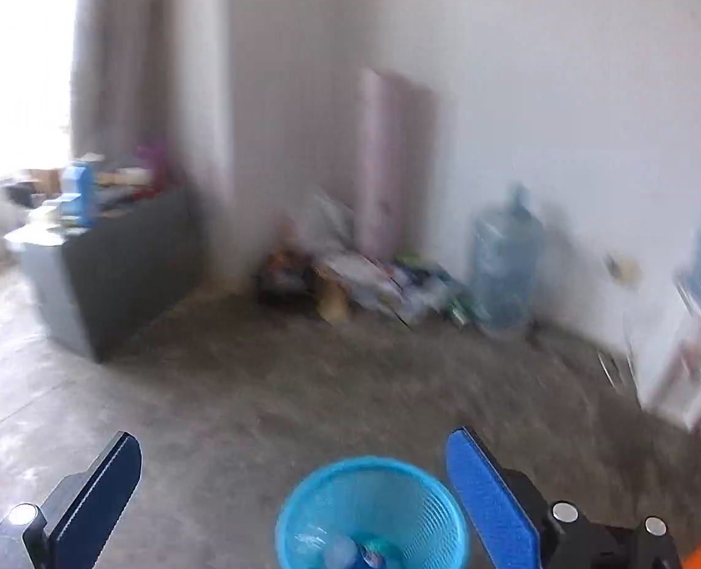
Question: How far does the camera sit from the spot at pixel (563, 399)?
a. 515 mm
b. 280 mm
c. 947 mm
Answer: c

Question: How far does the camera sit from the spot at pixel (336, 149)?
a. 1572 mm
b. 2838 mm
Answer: a

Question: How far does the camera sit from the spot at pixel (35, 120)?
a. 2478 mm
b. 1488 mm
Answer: b

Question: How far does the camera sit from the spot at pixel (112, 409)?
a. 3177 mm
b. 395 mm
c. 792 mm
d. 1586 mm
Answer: c

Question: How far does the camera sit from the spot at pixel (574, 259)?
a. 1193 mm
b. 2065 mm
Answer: a

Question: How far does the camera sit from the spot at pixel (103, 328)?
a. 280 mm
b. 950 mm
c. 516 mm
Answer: b

